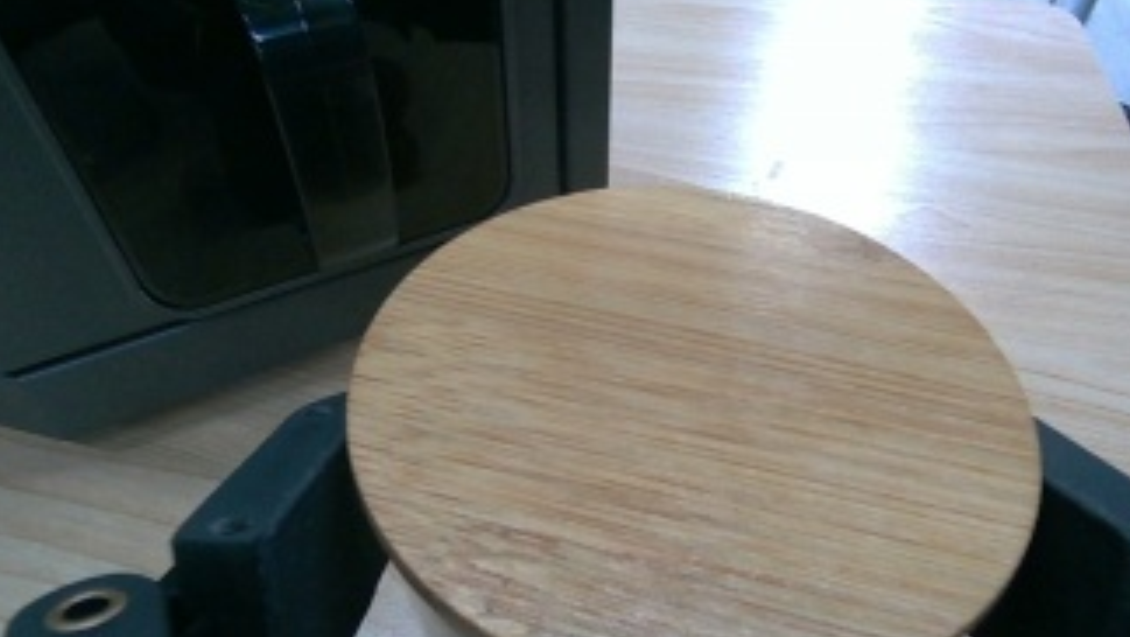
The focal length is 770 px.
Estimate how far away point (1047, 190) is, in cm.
25.2
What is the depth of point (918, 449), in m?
0.069
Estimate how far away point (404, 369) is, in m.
0.075
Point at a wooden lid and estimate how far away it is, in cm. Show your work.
Location: (694, 446)
Edge pixels: (351, 386), (1030, 521)
Apparent size = sqrt((1030 - 351)^2 + (521 - 386)^2) = 692 px
Actual size ≈ 6.2 cm
Distance = focal length * actual size / apparent size = 770 * 6.2 / 692 = 6.9 cm
